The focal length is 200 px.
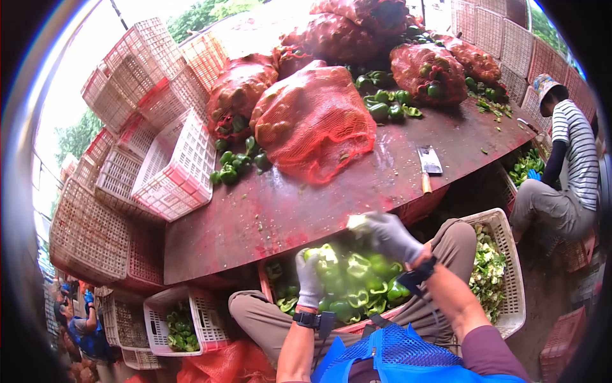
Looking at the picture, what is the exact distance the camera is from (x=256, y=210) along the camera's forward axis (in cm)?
74.0

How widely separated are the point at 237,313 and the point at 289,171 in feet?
1.750

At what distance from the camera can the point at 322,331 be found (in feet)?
1.256

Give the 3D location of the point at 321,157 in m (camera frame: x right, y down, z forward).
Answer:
(0.036, -0.185, 0.754)

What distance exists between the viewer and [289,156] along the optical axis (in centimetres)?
70.4

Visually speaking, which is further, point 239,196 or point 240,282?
point 240,282

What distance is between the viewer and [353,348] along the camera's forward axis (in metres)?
0.296

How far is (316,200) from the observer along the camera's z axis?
0.696 m

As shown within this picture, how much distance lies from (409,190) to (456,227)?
0.773 feet

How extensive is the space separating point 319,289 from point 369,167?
1.553 ft

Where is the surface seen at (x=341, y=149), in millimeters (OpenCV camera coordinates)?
(116, -221, 771)

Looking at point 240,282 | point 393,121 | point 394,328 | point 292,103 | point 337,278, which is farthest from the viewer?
point 240,282

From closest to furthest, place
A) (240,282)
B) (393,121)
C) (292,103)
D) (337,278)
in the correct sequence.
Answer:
1. (337,278)
2. (292,103)
3. (393,121)
4. (240,282)

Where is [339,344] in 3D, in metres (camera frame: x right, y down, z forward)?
(0.058, 0.302, 0.343)

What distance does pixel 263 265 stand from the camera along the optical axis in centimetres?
70.9

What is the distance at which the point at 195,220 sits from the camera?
809mm

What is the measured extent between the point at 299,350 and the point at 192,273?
1.896 feet

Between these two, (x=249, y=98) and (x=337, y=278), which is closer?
(x=337, y=278)

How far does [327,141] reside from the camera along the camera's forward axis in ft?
2.576

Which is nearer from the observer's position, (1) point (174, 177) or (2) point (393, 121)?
(1) point (174, 177)

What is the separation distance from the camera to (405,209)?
0.648 m

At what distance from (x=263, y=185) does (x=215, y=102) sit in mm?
605

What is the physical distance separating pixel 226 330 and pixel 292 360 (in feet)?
2.289
